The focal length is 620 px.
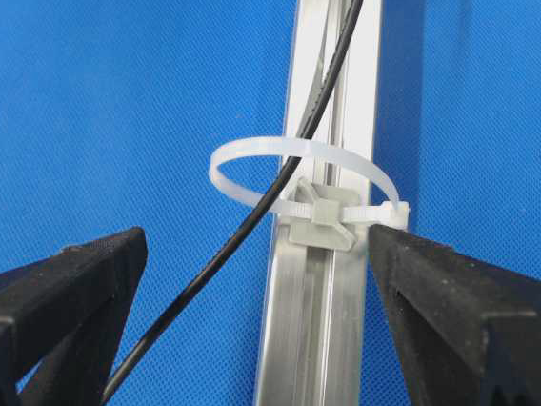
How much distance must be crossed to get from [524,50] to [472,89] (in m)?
0.028

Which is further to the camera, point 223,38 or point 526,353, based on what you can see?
point 223,38

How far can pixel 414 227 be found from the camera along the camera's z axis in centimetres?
22.2

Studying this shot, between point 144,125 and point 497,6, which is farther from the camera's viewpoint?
point 497,6

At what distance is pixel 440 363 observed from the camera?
123mm

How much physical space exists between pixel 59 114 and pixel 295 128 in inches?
3.66

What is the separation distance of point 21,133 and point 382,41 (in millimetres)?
143

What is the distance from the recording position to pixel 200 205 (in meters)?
0.223

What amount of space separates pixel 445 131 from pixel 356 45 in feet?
0.161

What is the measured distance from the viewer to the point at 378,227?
147 mm

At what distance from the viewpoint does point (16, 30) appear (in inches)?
9.67

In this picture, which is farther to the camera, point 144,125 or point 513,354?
point 144,125

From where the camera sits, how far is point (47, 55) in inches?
9.52

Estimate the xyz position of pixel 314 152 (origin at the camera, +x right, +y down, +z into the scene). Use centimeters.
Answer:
(1.0, -1.2, 14.4)

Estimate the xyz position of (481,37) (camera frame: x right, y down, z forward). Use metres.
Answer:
(0.084, -0.066, 0.249)

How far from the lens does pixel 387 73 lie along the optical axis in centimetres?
24.2

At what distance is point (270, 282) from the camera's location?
0.615 feet
